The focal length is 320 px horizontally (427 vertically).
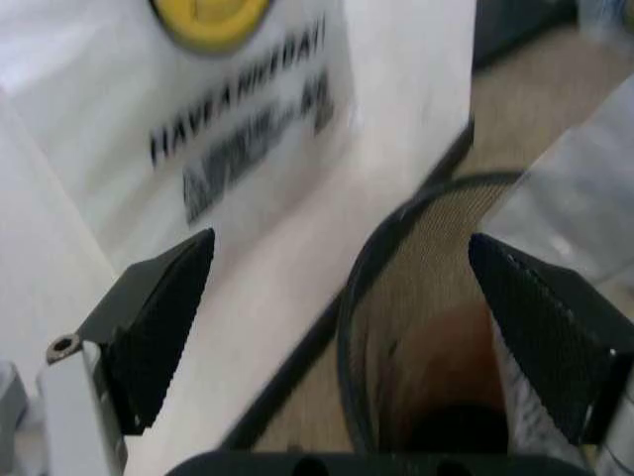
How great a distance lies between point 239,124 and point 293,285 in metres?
0.197

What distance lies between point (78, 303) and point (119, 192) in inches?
3.25

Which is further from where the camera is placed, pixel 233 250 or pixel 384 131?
pixel 384 131

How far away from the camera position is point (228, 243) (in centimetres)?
32.1

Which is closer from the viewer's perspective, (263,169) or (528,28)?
(263,169)

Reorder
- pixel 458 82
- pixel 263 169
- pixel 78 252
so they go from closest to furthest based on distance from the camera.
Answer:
1. pixel 78 252
2. pixel 263 169
3. pixel 458 82

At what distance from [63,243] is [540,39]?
113.3cm

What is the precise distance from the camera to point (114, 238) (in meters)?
0.234

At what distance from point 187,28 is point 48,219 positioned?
0.140 m

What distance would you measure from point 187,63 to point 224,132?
52 mm

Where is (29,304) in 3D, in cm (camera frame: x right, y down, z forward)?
(-20.5, 3.5, 22.9)

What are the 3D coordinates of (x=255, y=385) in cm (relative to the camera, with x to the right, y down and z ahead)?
(-8.1, 14.7, 43.6)

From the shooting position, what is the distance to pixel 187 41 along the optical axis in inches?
9.07

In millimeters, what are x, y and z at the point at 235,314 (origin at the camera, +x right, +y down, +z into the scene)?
(-92, 65, 373)

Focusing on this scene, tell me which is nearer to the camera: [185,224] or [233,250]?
[185,224]

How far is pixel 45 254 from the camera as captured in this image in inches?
8.94

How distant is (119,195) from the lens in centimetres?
22.8

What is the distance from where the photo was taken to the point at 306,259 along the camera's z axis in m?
0.439

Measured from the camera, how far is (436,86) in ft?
1.853

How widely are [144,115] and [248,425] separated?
0.334 m

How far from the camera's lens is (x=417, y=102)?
1.747ft

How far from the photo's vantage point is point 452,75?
59.7cm

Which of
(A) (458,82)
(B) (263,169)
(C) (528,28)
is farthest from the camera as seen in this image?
(C) (528,28)
